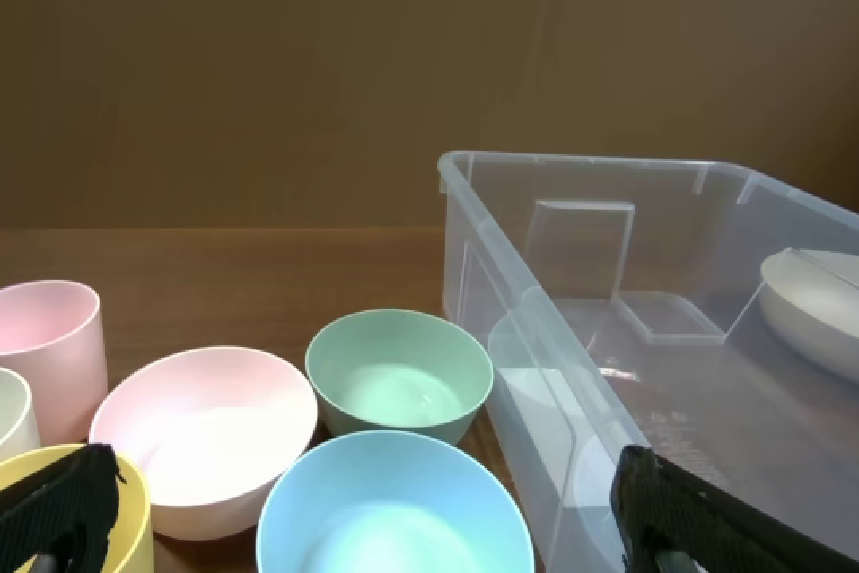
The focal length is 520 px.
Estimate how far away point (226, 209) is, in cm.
59.4
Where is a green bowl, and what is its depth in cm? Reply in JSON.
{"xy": [401, 374], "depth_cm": 38.2}
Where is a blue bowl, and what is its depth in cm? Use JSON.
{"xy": [387, 503], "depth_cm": 27.8}
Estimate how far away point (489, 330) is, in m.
0.344
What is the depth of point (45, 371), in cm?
26.9
